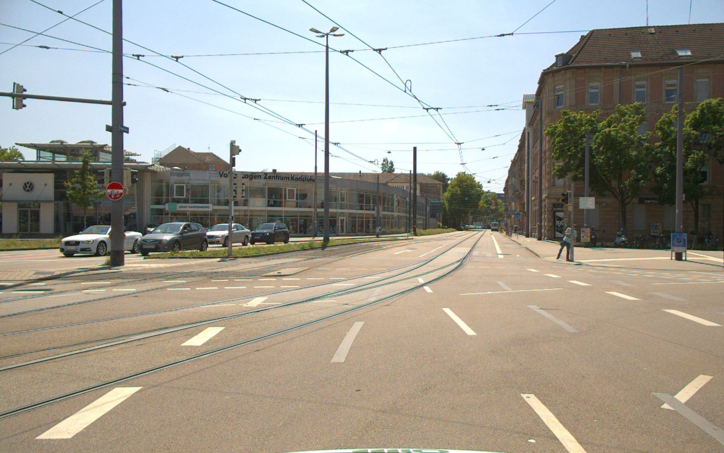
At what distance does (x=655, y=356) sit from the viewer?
7.06 m

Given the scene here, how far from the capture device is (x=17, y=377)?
5980mm

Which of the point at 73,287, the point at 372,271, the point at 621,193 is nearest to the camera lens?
the point at 73,287

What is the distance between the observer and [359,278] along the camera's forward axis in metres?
17.5

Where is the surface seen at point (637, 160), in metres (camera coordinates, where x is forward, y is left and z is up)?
(49.51, -21.90, 4.84)

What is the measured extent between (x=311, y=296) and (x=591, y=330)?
20.9 feet

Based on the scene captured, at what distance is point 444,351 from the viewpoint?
7.09m

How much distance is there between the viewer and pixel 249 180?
70896mm

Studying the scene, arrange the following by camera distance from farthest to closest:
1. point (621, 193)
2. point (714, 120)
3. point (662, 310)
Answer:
point (621, 193) > point (714, 120) > point (662, 310)

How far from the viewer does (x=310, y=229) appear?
253ft

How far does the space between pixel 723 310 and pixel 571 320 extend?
363cm

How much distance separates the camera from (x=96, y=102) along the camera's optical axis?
68.7 feet

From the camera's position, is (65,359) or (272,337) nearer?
(65,359)

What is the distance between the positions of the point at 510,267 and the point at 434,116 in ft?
22.6

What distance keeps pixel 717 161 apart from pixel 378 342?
163 feet

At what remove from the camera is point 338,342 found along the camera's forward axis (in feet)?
25.5

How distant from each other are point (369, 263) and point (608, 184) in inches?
1518

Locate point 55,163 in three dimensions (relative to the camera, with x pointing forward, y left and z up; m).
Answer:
(64.86, 33.24, 6.04)

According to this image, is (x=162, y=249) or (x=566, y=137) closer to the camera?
(x=162, y=249)

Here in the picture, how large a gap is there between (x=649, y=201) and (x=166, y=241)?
44210mm

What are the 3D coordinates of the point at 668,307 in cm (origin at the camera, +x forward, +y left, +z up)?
(1124, -555, -148)

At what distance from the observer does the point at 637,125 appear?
4795 centimetres

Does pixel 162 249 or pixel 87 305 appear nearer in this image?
pixel 87 305
